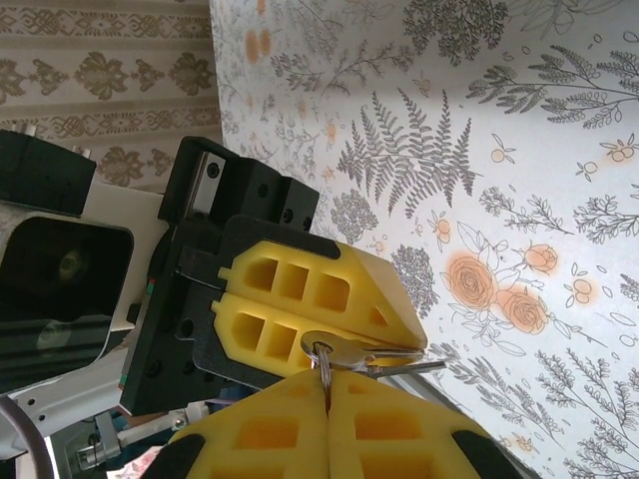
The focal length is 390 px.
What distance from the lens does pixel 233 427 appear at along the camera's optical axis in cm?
6.6

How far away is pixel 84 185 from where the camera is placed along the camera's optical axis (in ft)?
0.350

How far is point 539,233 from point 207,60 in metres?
0.622

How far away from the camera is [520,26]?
0.205m

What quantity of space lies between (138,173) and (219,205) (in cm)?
58.3

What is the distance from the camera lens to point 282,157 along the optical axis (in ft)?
1.570

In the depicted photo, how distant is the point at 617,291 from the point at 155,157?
66.8 centimetres

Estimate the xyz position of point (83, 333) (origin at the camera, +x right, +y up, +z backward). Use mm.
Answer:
(-65, -26, -105)

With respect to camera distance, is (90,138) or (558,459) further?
(90,138)

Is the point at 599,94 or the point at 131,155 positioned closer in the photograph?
the point at 599,94

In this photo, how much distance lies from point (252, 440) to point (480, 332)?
0.244 metres

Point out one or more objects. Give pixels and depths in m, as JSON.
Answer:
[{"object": "silver key", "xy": [384, 351], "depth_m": 0.112}]

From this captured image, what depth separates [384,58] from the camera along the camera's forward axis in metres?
0.295

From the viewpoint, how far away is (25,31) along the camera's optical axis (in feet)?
1.735

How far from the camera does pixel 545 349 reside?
23.6cm

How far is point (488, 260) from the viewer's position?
0.843ft

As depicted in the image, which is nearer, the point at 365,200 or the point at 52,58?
the point at 365,200

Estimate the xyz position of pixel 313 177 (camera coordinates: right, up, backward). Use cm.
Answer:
(-1.0, 6.8, -42.7)
